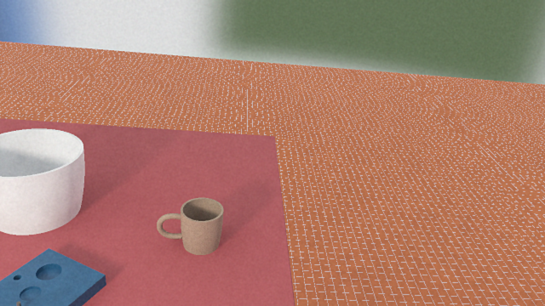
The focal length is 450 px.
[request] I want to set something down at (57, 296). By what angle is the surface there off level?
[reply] Approx. 0 deg.
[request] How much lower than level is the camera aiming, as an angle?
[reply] Approx. 28 deg.
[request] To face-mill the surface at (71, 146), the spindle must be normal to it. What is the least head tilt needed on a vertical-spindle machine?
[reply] Approx. 88 deg.
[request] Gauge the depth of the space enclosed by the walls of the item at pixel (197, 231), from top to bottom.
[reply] Approx. 6.9 centimetres.
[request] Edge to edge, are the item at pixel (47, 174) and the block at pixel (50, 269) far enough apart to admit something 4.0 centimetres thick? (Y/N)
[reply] Y.
